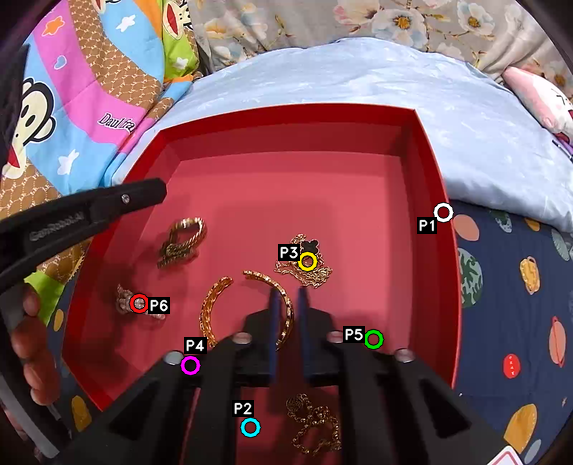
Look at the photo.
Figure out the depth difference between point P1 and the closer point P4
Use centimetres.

Approximately 2.2 cm

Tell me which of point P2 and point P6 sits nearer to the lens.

Point P2

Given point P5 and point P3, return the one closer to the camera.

Point P5

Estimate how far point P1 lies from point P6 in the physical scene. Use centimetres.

Approximately 20.1 cm

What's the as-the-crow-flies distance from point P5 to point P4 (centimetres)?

Approximately 9.3 cm

